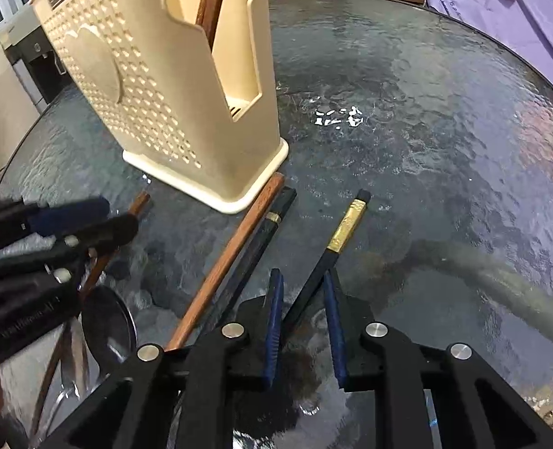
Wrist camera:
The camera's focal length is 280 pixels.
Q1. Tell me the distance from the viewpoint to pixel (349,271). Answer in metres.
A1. approximately 0.135 metres

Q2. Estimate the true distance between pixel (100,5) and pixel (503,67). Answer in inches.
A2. approximately 15.3 inches

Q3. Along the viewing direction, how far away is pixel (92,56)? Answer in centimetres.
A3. approximately 9.4 centimetres

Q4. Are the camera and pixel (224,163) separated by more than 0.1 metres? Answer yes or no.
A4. yes

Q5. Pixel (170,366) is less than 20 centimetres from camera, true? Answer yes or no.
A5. yes

